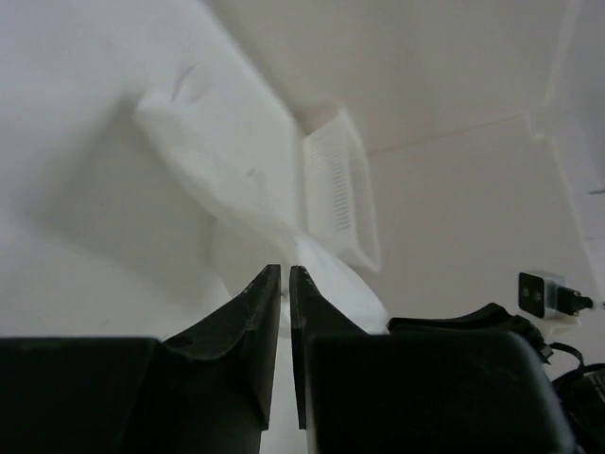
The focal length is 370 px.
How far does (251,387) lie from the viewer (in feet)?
0.282

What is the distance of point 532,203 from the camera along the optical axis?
82.2 cm

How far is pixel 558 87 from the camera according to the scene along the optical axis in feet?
2.648

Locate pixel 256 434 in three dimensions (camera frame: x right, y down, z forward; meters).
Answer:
(-0.010, 0.053, 0.095)

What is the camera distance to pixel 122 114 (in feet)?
1.201

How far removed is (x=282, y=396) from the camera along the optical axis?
563 millimetres

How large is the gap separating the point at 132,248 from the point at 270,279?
0.271m

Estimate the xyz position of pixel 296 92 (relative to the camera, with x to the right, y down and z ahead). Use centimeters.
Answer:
(0.2, -29.9, 78.5)

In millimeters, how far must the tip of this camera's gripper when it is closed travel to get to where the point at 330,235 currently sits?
607

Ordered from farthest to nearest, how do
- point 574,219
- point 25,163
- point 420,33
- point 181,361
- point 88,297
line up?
point 574,219, point 420,33, point 88,297, point 25,163, point 181,361

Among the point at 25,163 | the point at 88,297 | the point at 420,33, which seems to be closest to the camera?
the point at 25,163

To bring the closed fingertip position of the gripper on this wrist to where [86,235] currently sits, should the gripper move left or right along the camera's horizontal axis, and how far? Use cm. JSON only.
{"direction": "left", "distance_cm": 17.1}

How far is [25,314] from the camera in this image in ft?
0.830

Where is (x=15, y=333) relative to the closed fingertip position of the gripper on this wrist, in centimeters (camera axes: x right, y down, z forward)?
(-18.4, 5.2, 9.7)

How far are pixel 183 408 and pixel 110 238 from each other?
12.54 inches

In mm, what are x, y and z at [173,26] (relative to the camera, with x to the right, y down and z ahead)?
(-157, -265, 471)

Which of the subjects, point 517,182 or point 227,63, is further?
point 517,182

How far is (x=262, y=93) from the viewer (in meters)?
0.698

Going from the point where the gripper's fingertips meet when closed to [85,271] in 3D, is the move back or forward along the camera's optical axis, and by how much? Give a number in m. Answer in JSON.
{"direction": "forward", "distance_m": 0.151}

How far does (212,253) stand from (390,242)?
584 millimetres

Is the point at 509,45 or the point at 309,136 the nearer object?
the point at 509,45

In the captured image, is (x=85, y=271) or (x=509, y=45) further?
(x=509, y=45)

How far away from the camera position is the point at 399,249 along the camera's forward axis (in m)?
0.920

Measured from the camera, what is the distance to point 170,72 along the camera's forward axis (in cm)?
45.0

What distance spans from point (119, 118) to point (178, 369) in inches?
14.98

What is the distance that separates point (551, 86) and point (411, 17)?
41.2 cm

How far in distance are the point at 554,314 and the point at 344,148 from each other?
1.739 feet
